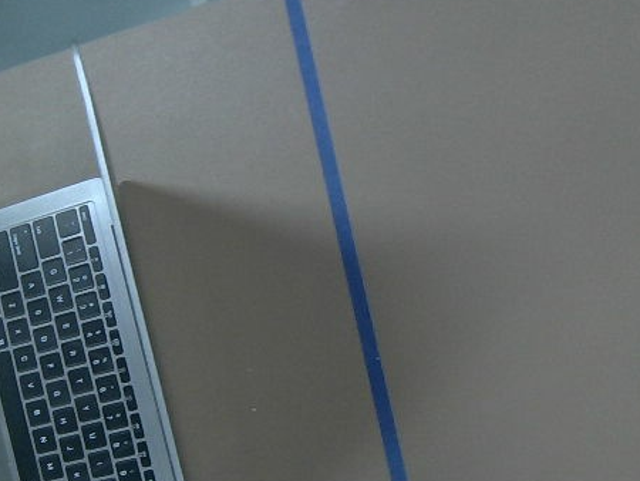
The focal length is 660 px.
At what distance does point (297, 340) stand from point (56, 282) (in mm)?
164

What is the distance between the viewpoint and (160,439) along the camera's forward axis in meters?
0.401

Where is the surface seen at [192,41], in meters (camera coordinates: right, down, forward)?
(-0.075, -0.118, 0.401)

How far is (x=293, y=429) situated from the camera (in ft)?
1.245

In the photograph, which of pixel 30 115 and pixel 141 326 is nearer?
pixel 141 326

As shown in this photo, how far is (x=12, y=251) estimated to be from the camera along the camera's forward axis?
1.423ft

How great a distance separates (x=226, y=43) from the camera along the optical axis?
395mm

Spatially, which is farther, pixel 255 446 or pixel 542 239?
pixel 255 446

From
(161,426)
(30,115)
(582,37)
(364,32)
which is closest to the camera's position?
(582,37)

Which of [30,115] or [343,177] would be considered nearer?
[343,177]

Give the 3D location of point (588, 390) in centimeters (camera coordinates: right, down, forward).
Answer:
(13.8, 7.7, 33.3)

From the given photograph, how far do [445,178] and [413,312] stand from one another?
7.5 centimetres

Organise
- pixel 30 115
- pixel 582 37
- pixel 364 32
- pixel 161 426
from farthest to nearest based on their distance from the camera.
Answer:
1. pixel 30 115
2. pixel 161 426
3. pixel 364 32
4. pixel 582 37

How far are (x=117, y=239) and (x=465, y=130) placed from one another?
218mm

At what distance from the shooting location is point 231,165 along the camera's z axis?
1.292 feet

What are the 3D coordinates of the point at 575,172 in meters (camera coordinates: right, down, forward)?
(0.130, -0.034, 0.336)

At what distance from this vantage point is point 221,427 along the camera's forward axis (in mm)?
395

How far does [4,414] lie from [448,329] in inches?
11.61

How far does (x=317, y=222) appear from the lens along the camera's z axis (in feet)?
1.243

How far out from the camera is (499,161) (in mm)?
347

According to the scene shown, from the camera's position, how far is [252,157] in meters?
0.390

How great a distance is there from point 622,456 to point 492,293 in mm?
104

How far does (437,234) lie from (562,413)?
114mm
